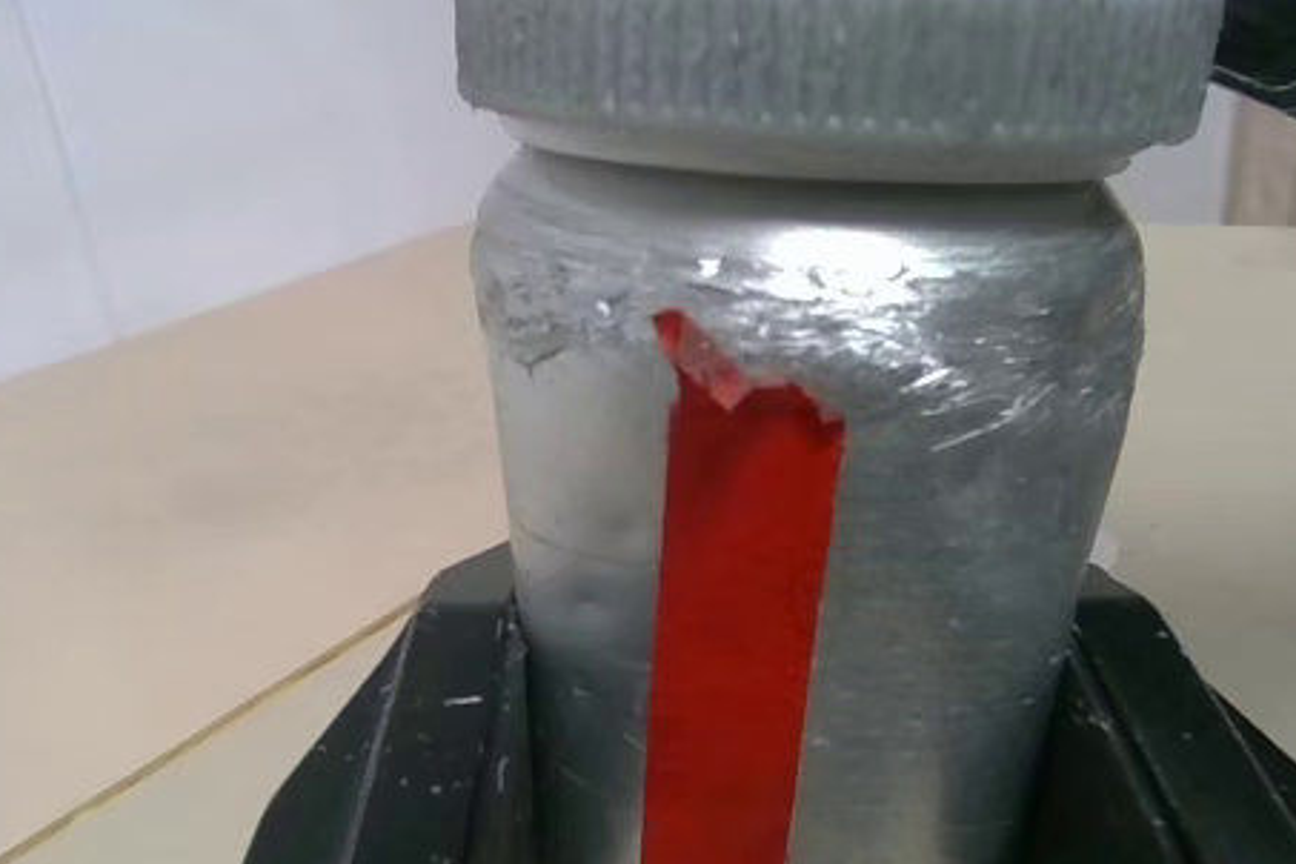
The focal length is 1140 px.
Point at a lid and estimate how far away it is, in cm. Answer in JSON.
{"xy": [848, 70], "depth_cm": 5.6}
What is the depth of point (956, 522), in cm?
6.2
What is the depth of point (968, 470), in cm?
6.1
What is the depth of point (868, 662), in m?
0.064
